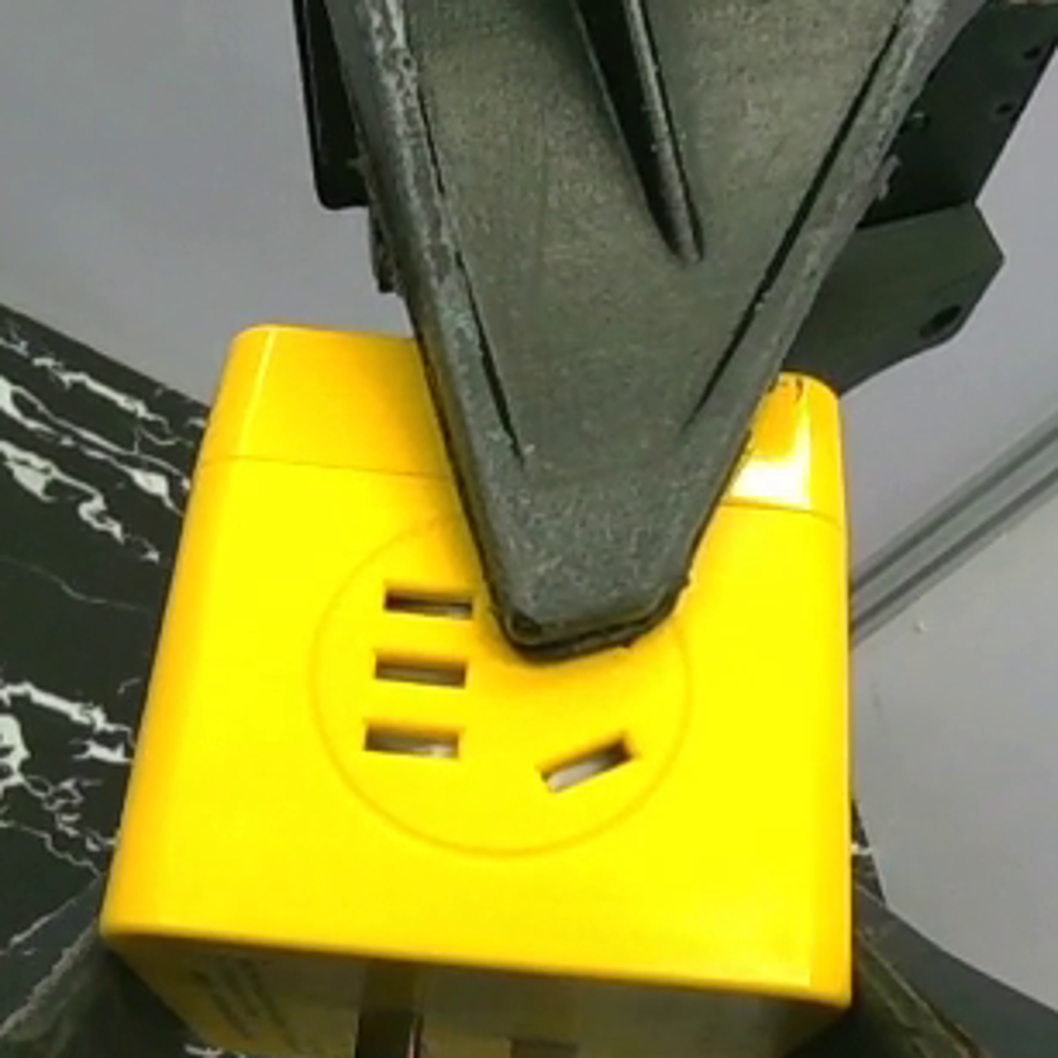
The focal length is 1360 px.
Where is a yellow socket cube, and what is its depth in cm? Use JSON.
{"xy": [584, 859], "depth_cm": 10.5}
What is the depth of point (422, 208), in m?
0.111
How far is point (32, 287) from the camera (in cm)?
69.3
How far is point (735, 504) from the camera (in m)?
0.117
